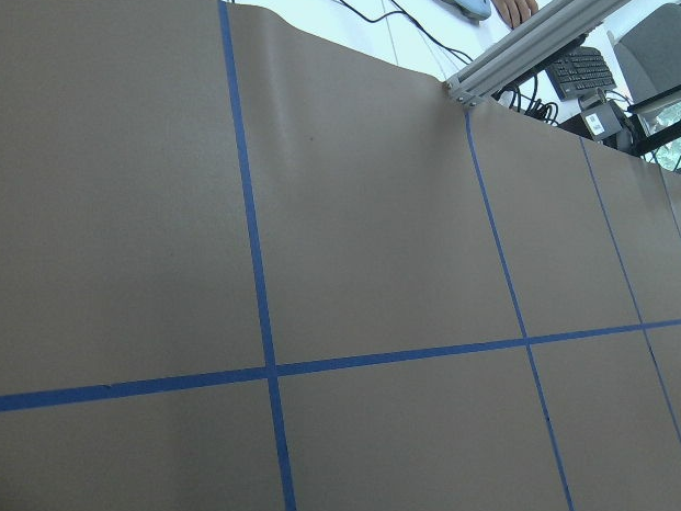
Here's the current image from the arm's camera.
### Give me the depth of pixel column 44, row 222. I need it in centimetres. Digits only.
36.9

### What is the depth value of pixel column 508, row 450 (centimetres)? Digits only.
59.7

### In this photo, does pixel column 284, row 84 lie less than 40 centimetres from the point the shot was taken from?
no

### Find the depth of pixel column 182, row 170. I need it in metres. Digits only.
0.453

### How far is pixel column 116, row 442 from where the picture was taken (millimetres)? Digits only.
351

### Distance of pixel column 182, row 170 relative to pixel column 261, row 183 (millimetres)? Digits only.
80

